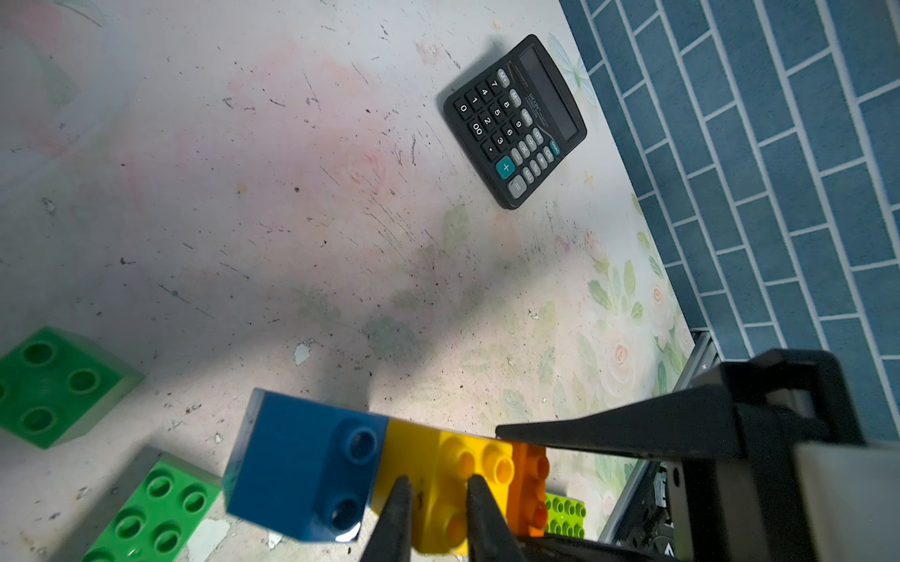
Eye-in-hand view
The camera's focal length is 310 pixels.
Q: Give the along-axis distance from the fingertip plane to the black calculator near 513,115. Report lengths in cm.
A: 30.7
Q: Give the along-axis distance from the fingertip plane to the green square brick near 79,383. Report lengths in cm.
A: 3.4
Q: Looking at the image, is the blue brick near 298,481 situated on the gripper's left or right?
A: left
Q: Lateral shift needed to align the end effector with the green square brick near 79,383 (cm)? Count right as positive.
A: -14.0
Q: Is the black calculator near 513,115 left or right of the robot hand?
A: right
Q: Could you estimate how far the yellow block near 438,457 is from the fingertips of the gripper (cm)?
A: 1.2
